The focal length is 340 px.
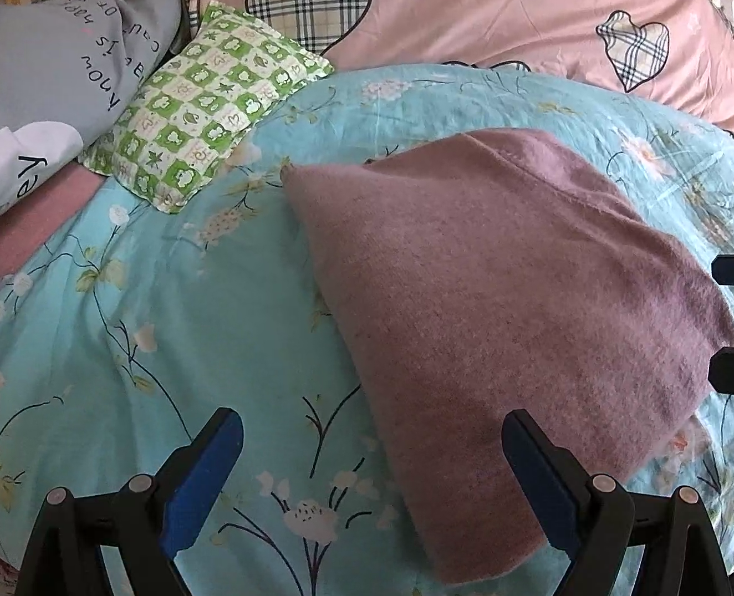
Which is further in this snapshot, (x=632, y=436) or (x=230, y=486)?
(x=230, y=486)

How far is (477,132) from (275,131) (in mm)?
263

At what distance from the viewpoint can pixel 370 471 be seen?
152 mm

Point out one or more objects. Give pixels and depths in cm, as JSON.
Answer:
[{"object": "folded mauve knit garment", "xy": [500, 321], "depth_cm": 13.9}, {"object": "turquoise floral quilt", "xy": [156, 331], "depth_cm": 22.2}, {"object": "green checked pillow", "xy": [201, 105], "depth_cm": 36.9}]

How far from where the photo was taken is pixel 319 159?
1.196ft

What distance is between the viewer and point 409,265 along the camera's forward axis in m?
0.17

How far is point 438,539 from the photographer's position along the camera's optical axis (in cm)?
10.7

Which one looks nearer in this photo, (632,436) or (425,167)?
(632,436)

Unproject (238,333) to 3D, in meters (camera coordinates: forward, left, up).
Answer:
(0.215, 0.086, -0.023)

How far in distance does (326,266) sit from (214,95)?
0.37m

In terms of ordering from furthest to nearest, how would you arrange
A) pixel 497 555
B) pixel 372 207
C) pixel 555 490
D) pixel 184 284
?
1. pixel 184 284
2. pixel 372 207
3. pixel 497 555
4. pixel 555 490

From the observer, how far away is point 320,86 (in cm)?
44.6

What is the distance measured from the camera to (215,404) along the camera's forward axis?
0.580 ft

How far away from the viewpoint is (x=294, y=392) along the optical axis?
0.597ft

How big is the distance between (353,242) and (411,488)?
129 mm

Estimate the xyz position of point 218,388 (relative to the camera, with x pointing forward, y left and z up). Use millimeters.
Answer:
(185, 89, -53)

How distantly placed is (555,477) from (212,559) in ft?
0.53

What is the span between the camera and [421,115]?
38.8 cm
